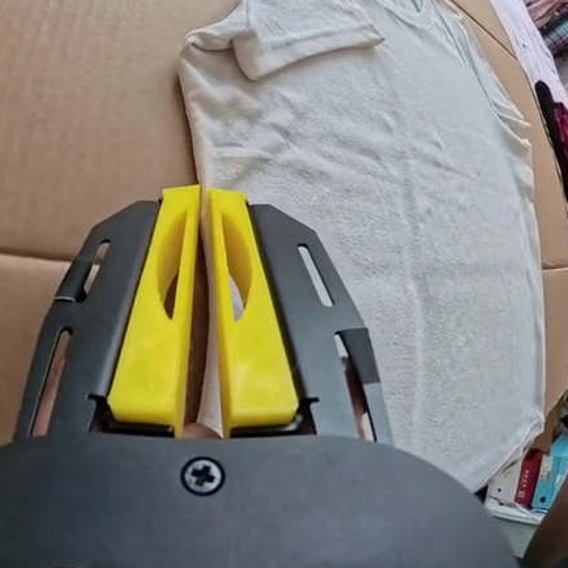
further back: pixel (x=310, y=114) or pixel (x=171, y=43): pixel (x=310, y=114)
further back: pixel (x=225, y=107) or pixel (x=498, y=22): pixel (x=498, y=22)
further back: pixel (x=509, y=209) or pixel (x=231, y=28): pixel (x=509, y=209)
